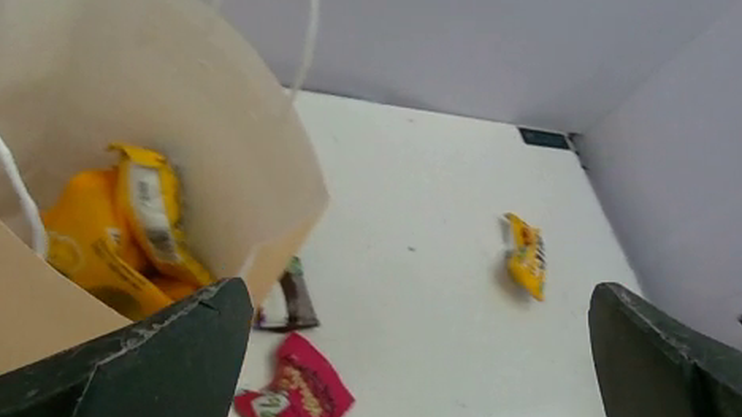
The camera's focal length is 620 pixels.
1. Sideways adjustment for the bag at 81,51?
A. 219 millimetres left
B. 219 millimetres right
A
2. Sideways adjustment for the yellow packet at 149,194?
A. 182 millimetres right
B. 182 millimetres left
B
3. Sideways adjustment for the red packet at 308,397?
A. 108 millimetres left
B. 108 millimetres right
A
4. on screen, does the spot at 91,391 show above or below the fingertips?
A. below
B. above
A
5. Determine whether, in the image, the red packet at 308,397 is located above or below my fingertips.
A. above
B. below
B
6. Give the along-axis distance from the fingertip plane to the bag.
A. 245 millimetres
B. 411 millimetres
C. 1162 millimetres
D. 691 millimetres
A
